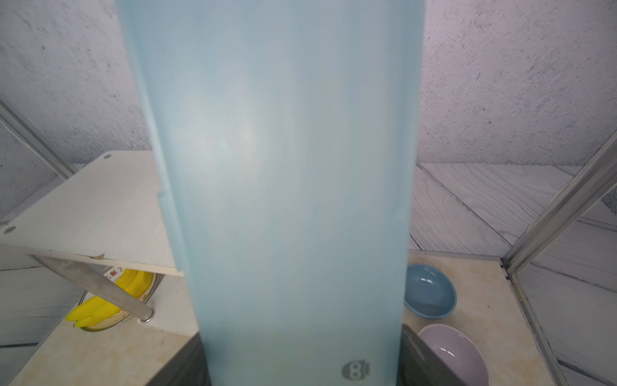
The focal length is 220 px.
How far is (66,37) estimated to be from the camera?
0.38 m

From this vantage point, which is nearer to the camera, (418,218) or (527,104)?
(527,104)

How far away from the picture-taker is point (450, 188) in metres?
0.46

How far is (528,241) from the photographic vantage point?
0.48 meters

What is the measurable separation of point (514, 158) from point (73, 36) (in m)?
0.81

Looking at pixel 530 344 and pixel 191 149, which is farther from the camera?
pixel 530 344

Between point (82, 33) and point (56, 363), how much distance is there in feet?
2.13

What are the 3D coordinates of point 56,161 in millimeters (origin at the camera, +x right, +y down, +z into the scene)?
(-666, -103, 578)

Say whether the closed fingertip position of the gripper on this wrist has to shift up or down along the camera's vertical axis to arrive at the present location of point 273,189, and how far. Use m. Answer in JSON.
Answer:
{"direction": "up", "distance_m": 0.054}

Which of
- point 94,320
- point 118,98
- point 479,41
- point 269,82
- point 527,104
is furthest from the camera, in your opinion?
point 94,320

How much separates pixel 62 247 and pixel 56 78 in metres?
0.41

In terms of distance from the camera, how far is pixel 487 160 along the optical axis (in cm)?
40.6

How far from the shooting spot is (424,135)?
397 millimetres

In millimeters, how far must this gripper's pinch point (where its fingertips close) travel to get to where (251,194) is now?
66

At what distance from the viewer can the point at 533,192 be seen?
1.397ft

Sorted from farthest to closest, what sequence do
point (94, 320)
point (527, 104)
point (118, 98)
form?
point (94, 320) → point (118, 98) → point (527, 104)

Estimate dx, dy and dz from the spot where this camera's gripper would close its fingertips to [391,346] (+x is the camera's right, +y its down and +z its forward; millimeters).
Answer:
(29, -4, -20)

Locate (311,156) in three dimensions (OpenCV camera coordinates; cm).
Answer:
(0.2, -1.1, 5.5)

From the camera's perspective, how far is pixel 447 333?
1.309 feet

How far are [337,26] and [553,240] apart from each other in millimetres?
647

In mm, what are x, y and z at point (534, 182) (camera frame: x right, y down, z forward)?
(440, -36, 414)

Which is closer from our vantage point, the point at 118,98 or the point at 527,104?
the point at 527,104

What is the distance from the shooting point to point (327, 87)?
2.04 inches

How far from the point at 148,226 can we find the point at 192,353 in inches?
8.93

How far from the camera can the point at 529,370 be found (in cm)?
39.3

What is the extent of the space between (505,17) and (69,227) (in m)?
0.59

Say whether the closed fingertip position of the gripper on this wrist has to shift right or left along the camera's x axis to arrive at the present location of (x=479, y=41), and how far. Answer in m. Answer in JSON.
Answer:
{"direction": "right", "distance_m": 0.236}
